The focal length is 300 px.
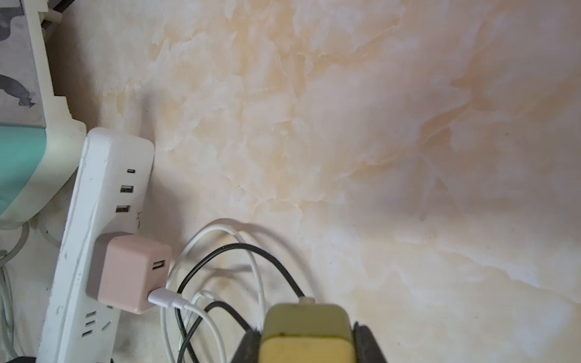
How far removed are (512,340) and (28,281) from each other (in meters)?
0.543

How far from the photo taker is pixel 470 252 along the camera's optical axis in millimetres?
127

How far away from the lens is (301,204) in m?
0.174

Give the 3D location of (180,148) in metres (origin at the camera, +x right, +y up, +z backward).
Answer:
(-0.084, 0.024, -0.234)

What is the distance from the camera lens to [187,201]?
0.232 m

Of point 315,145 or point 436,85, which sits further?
point 315,145

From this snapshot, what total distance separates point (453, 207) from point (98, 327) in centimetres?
25.3

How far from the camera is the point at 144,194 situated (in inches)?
9.88

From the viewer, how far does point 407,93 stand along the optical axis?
140 millimetres

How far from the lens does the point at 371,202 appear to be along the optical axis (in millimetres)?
151

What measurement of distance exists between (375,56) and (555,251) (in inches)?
4.26

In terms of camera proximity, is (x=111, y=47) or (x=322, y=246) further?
(x=111, y=47)

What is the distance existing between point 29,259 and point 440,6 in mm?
535

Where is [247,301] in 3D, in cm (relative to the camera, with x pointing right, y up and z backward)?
(-2.8, -7.3, -20.1)

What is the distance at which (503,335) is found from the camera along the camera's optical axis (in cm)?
12.2

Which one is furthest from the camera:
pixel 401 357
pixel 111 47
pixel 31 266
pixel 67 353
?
pixel 31 266

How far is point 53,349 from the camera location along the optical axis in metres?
0.206
